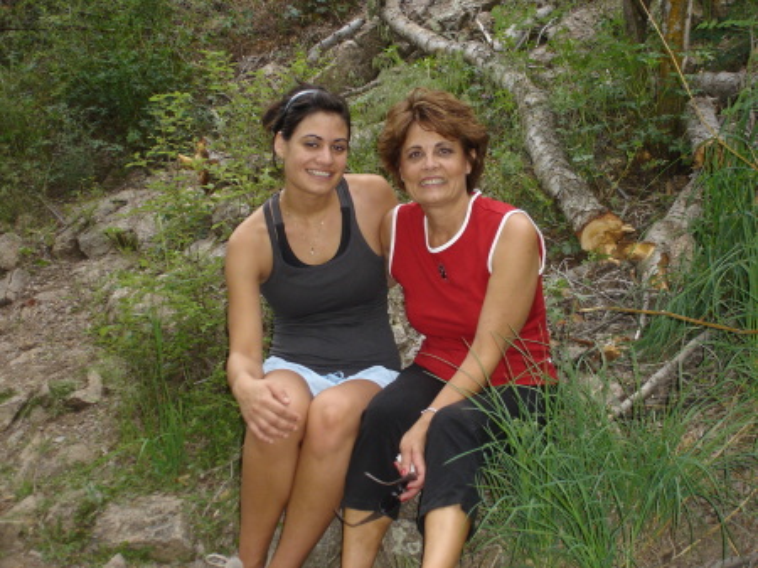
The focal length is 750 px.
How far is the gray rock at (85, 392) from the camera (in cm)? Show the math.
Edge pixels: (98, 371), (69, 407)
Physical size: about 23.7 cm
Size in the image = sqrt((98 - 69)^2 + (407 - 371)^2) = 46 px
Depth = focal length * physical size / size in the image = 750 * 23.7 / 46 = 386.4 cm
